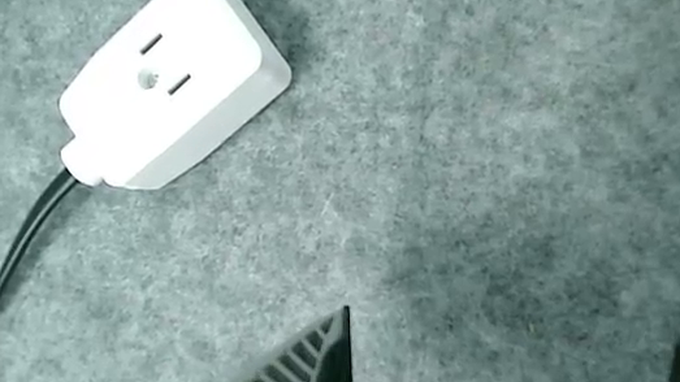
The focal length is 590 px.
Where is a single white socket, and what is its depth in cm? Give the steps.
Position in the image: (169, 82)
Edges: (67, 169), (251, 15)
Size in the image = √((251 − 67)² + (169 − 15)²) = 240 px
Physical size ≈ 4.8 cm
Distance = focal length × physical size ÷ size in the image = 590 × 4.8 ÷ 240 = 11.8 cm
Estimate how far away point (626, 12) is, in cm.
11.3
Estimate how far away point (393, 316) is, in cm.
12.0
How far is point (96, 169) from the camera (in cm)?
11.6
